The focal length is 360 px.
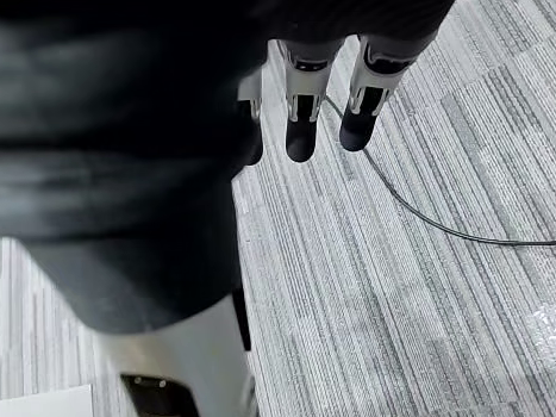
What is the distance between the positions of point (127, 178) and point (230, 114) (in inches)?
0.64

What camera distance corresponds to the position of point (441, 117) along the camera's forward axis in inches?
26.31

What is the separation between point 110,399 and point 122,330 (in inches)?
51.54

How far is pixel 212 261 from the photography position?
0.059 meters

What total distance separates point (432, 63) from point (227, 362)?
764mm

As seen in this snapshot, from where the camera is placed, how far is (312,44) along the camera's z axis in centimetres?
9.1

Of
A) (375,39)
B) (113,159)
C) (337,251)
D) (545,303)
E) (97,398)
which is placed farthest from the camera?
(97,398)

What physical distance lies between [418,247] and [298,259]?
24.7cm

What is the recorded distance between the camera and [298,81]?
138mm

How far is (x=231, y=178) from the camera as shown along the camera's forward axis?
0.200 ft

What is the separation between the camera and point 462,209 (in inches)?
24.05

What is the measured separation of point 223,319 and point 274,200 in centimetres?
75.3

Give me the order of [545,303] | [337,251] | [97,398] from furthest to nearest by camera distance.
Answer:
[97,398] > [337,251] > [545,303]

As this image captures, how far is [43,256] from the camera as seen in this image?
5.7 cm

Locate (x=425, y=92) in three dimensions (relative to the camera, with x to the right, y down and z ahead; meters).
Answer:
(0.283, -0.224, 0.695)

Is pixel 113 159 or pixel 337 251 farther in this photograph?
pixel 337 251

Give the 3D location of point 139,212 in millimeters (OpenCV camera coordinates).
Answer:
(-19, 1, 48)

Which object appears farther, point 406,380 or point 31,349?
point 31,349

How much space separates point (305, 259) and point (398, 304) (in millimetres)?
208

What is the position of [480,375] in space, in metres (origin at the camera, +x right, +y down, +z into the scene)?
(0.301, 0.250, 0.526)

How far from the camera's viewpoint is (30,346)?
147.0 cm

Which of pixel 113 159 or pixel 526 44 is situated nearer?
pixel 113 159

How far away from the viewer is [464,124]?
639 mm
